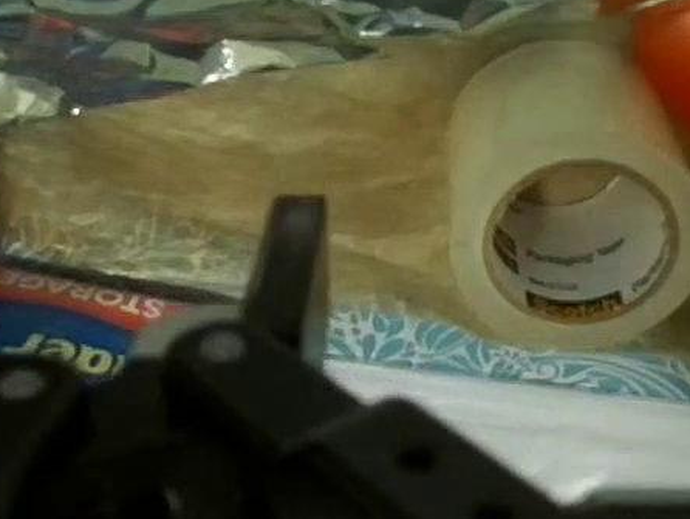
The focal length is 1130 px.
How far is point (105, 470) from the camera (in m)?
0.111
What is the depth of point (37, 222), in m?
0.305
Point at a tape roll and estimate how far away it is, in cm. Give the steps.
Position in the image: (579, 206)
Edge pixels: (580, 42), (580, 349)
Apparent size = 349 - 42 = 307 px
Physical size ≈ 7.2 cm
Distance from the camera = focal length · physical size / apparent size = 1130 · 7.2 / 307 = 26.5 cm
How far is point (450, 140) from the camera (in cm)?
28.2
